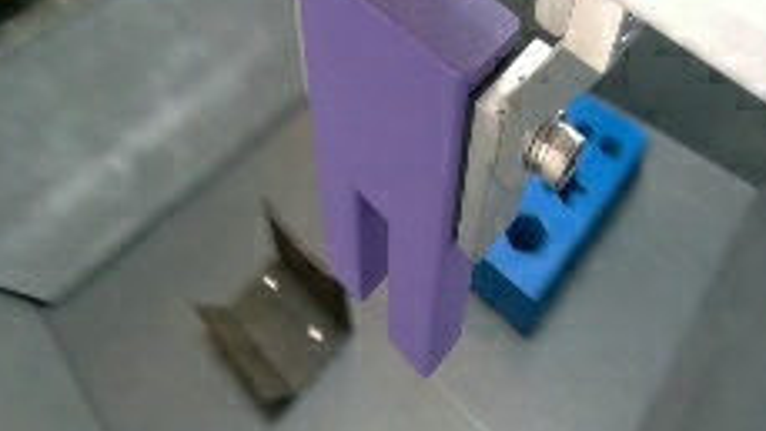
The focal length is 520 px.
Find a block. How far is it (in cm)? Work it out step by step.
Position in the image: (526, 265)
Edge pixels: (502, 314), (617, 114)
Apparent size = √((617 − 502)² + (314 − 114)²) = 231 px
Actual size ≈ 23.3 cm
Distance = focal length × actual size / apparent size = 520 × 23.3 / 231 = 52.5 cm
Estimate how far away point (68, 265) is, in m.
0.599
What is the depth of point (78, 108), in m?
0.615
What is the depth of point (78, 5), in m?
0.628
